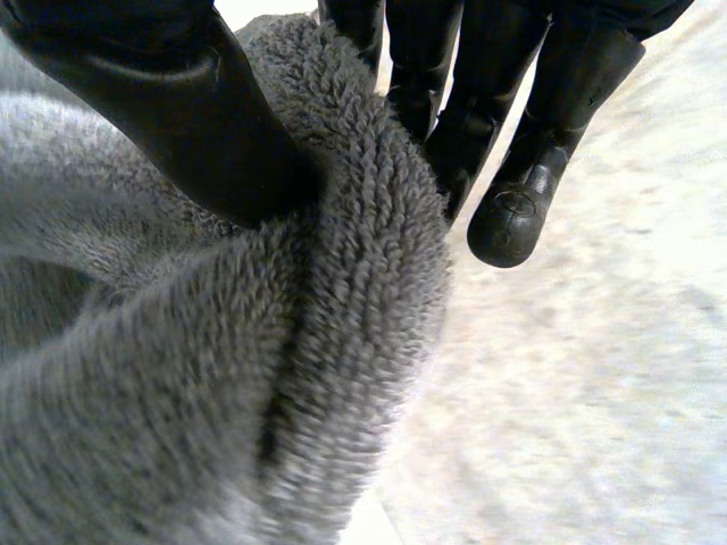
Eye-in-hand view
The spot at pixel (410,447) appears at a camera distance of 28.5 inches.
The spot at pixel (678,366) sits 23.3 inches from the camera.
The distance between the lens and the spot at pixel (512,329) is 27.1 inches.
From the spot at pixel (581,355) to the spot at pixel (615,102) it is 15.2 inches.
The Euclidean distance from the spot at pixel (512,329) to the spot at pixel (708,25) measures 20.4 inches.
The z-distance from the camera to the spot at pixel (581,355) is 25.3 inches.
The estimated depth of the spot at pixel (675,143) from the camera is 24.9 inches.
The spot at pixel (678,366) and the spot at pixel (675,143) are 12.3 inches apart.
